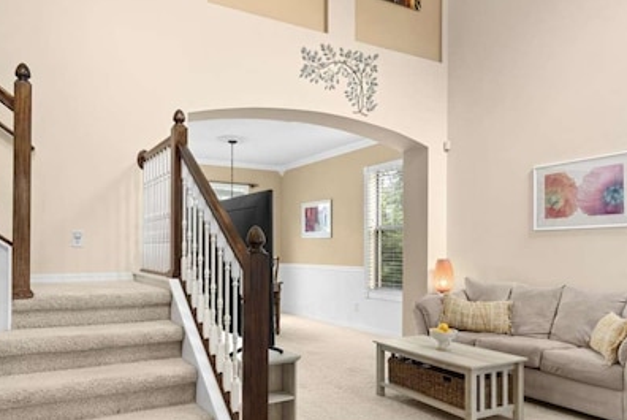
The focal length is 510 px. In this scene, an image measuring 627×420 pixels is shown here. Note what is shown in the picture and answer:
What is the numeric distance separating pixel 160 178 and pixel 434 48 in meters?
3.76

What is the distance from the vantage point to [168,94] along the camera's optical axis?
4.34m

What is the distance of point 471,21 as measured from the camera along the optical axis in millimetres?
5864

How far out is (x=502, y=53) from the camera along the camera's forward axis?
548cm

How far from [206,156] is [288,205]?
1819 millimetres

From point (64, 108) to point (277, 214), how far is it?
6.04m

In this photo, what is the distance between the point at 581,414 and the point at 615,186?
193cm

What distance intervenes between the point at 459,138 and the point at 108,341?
4.51m

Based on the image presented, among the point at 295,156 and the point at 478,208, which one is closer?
the point at 478,208

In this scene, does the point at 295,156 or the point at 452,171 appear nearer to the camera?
the point at 452,171

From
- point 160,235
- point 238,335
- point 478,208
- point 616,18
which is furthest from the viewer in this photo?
point 478,208

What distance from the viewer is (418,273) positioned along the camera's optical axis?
587 centimetres

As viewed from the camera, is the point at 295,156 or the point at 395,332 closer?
the point at 395,332

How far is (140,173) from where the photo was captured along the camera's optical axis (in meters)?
4.19

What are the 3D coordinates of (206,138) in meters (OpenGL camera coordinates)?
(-1.59, 1.03, -7.53)

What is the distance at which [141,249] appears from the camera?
4112 mm

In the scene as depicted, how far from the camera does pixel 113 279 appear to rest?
397 cm

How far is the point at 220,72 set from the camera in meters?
4.60

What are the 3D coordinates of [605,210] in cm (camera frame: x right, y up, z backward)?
(247, -2, -450)

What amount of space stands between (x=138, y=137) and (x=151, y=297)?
5.56ft

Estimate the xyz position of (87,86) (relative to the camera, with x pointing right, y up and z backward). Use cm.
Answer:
(-178, 96, -400)

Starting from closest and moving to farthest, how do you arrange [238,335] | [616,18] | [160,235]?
[238,335], [160,235], [616,18]

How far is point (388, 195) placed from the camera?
7.31 meters
